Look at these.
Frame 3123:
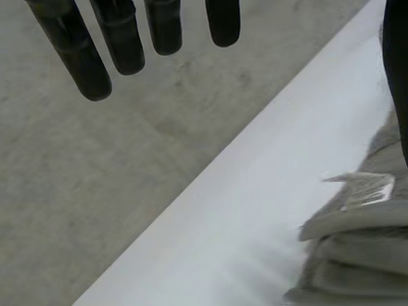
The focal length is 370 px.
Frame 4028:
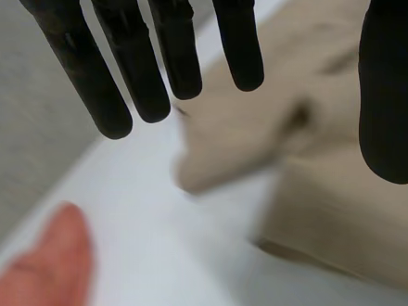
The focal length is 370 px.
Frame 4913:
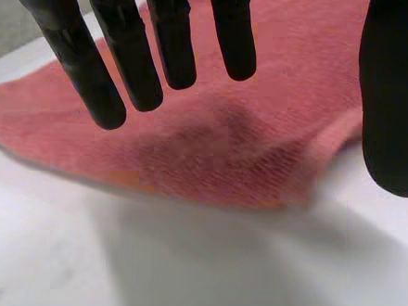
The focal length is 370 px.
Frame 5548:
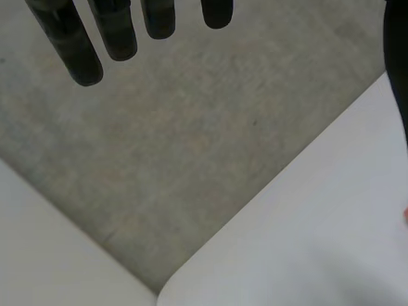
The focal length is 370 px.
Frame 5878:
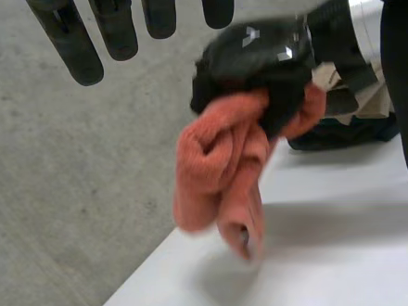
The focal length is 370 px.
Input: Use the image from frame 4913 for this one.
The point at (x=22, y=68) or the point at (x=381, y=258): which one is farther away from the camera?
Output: the point at (x=22, y=68)
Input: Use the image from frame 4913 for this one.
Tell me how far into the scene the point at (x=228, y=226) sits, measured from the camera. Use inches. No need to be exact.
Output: 7 inches
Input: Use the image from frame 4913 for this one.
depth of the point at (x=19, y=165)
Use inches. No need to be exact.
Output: 11 inches
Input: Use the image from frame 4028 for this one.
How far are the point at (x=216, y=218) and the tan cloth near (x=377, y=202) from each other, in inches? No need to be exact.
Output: 5 inches
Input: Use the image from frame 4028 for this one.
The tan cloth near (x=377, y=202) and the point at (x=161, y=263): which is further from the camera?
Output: the point at (x=161, y=263)
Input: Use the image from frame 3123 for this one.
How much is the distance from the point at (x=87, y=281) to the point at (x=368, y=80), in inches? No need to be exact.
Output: 22 inches
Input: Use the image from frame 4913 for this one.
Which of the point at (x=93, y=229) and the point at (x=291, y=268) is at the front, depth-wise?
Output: the point at (x=291, y=268)
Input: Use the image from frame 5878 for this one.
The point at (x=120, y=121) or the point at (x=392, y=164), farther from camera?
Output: the point at (x=120, y=121)
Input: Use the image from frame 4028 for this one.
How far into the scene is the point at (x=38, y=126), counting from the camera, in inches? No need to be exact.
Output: 26 inches
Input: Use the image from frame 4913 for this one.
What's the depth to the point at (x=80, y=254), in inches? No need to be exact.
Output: 7 inches
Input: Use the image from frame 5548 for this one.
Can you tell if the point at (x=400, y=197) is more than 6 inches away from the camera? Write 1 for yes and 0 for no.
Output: 1
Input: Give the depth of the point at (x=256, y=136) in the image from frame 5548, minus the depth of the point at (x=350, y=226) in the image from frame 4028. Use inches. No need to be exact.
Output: 18 inches
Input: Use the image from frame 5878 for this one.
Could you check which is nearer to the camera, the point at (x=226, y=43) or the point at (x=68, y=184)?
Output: the point at (x=226, y=43)
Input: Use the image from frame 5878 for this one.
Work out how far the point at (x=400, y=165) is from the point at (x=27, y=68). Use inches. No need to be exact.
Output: 25 inches
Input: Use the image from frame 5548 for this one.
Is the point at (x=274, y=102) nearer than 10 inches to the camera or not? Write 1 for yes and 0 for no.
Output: 0
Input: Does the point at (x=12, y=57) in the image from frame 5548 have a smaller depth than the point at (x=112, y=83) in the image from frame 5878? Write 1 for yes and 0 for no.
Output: 1
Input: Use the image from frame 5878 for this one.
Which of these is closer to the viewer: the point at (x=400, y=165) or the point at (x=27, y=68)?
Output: the point at (x=400, y=165)
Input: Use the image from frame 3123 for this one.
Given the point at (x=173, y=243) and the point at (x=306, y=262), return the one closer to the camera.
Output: the point at (x=306, y=262)
